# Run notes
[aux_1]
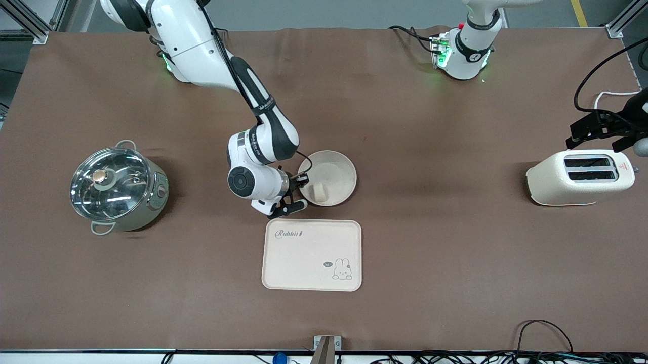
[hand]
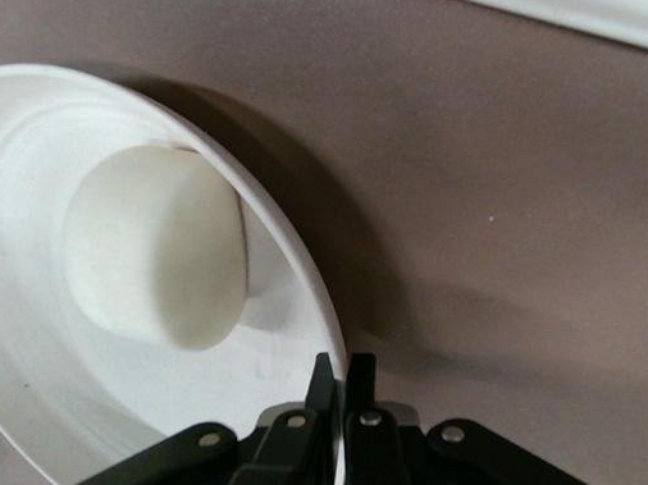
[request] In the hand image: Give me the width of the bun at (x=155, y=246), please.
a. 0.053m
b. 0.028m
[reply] a. 0.053m
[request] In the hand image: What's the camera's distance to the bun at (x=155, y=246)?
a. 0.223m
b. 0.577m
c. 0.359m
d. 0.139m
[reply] d. 0.139m
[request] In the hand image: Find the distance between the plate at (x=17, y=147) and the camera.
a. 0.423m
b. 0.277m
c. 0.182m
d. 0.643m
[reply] c. 0.182m
